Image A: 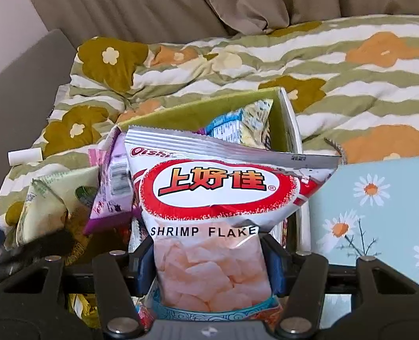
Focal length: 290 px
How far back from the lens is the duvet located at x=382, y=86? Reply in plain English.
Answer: Its depth is about 733 millimeters.
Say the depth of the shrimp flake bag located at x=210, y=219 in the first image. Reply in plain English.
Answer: Roughly 116 millimeters.
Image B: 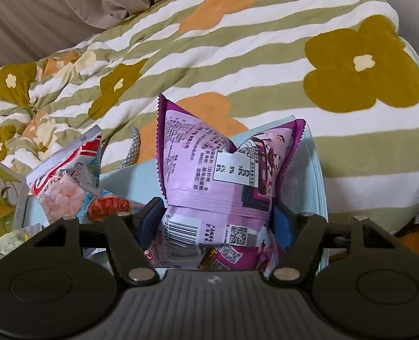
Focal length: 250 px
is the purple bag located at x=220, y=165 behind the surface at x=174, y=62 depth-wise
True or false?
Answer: False.
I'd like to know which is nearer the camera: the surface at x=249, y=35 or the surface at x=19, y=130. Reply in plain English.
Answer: The closer one is the surface at x=249, y=35.
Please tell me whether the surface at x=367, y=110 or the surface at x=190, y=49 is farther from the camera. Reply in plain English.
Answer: The surface at x=190, y=49 is the farther one.
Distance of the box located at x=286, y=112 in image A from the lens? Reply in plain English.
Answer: About 337 millimeters from the camera.
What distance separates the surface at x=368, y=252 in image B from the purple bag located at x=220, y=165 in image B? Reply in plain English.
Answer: I get 77 millimeters.
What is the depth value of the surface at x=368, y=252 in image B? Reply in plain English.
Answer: Maybe 61 millimeters.
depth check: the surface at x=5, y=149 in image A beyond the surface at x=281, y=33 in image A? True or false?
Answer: False.
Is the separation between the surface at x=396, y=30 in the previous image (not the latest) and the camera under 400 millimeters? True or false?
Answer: False.
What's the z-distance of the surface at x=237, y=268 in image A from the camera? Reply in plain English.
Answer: 108 millimeters from the camera.
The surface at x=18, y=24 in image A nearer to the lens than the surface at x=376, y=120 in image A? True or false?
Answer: False.
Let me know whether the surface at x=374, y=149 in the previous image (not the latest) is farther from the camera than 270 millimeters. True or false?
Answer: True.
